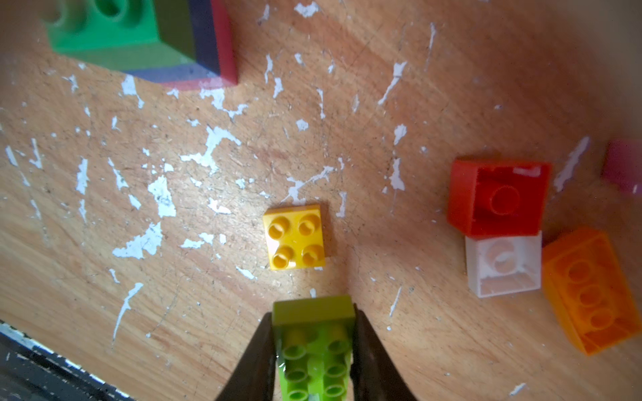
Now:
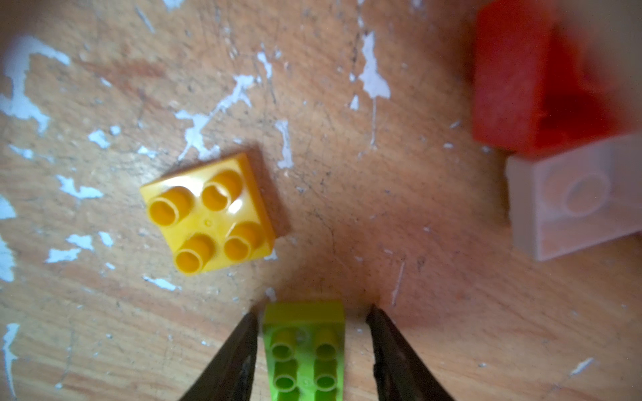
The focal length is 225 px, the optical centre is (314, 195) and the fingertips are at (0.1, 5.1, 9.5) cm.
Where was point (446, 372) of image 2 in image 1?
[421, 375]
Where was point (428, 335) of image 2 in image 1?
[411, 342]
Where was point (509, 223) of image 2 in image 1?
[466, 273]
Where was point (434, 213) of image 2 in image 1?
[422, 259]
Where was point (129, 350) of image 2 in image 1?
[207, 316]
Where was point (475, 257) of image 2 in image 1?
[446, 292]
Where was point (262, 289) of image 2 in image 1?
[308, 289]
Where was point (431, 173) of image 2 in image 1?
[423, 235]
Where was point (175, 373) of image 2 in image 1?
[232, 340]
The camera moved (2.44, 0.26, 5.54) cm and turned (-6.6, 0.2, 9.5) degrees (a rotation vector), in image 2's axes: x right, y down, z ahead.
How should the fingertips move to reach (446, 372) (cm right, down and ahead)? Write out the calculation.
Match in image 1: (421, 375)
Lens distortion: small
With the camera's turn undone = (421, 375) rotated by (6.6, -0.2, -9.5) degrees = (436, 318)
Disparity in y = 318 − 372 = -54 px
Pixels from centre = 318 − 195 = 123 px
Depth = (focal length × move down − pixels from centre × move ahead) ÷ disparity = (225 × 0.26 − 123 × 5.54) ÷ (-54) = (58.5 − 681.42) ÷ (-54) = -622.92 ÷ (-54) = 11.5 cm
Right of the camera ≈ 6.8 cm
Down from the camera ≈ 8.5 cm
Offset = (right, down, depth) − fingertips = (6.8, 8.5, 11.5) − (0.1, 5.1, 9.5) = (6.7, 3.4, 2.0) cm
Would closing now pinch that exact spot? no
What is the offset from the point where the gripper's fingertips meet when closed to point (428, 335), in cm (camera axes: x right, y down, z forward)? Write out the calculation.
Match in image 1: (411, 342)
Lens distortion: small
With the camera's turn undone = (411, 342) rotated by (6.6, -0.2, -9.5) degrees = (424, 291)
Disparity in y = 291 − 335 = -44 px
Pixels from centre = 291 − 195 = 96 px
Depth = (focal length × move down − pixels from centre × move ahead) ÷ disparity = (225 × 0.26 − 96 × 5.54) ÷ (-44) = (58.5 − 531.84) ÷ (-44) = -473.34 ÷ (-44) = 10.8 cm
Right of the camera ≈ 5.5 cm
Down from the camera ≈ 6.3 cm
Offset = (right, down, depth) − fingertips = (5.5, 6.3, 10.8) − (0.1, 5.1, 9.5) = (5.4, 1.2, 1.3) cm
Would closing now pinch that exact spot? no
